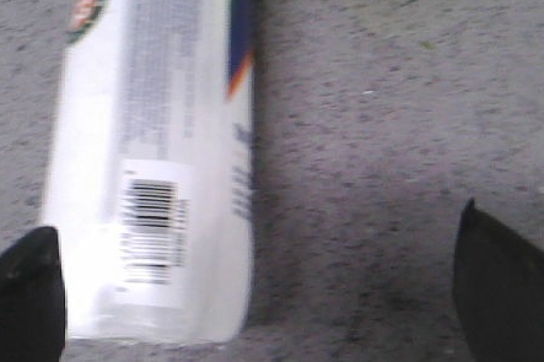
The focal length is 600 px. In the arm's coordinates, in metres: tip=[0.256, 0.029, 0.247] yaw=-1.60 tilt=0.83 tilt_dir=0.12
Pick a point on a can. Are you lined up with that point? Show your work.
Can: at (157, 87)
Where the gripper would land if it went straight down: (315, 325)
Gap right in the picture ≈ -0.039 m
Gap up in the picture ≈ 0.067 m
Picture right, in the arm's axes = (cos(yaw), sin(yaw)) = (cos(-1.60), sin(-1.60)) = (-0.029, -1.000)
Picture up, in the arm's axes = (-sin(yaw), cos(yaw)) = (1.000, -0.029)
Move = gap right × picture right + gap up × picture up = -0.039 × (-0.029, -1.000) + 0.067 × (1.000, -0.029) = (0.068, 0.037) m
New position = tip + move = (0.256, 0.029) + (0.068, 0.037) = (0.324, 0.066) m
Distance to move = √(0.068² + 0.037²) = 0.077 m
Lined up (within 0.02 m)? 0.077 ≥ 0.02, so no
